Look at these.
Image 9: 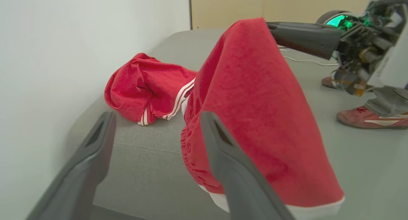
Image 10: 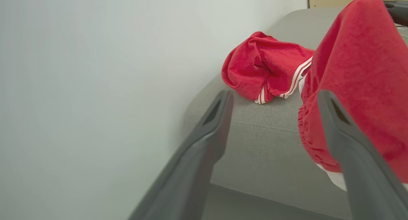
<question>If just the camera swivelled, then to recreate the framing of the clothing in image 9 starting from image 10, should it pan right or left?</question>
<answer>right</answer>
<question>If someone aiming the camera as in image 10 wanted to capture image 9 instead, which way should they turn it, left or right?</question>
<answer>right</answer>
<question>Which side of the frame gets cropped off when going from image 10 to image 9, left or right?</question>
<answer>left</answer>
